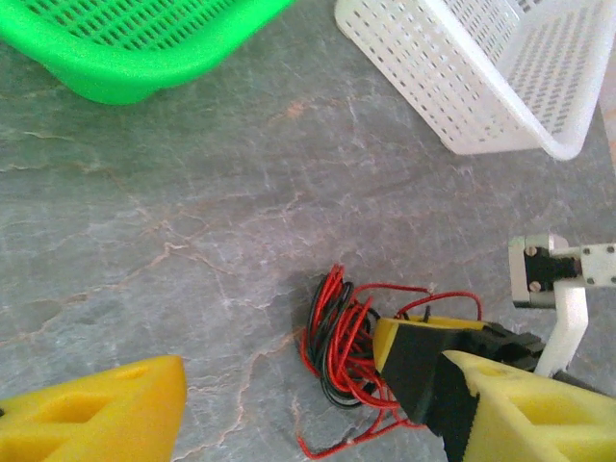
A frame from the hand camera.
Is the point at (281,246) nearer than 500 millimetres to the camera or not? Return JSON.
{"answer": true}
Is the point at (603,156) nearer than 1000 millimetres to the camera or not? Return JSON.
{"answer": true}
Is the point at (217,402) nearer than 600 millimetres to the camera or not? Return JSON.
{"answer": true}
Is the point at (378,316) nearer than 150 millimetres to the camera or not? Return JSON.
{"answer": false}
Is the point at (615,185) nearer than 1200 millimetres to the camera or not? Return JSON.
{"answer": true}
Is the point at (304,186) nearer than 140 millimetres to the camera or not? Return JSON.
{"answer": false}
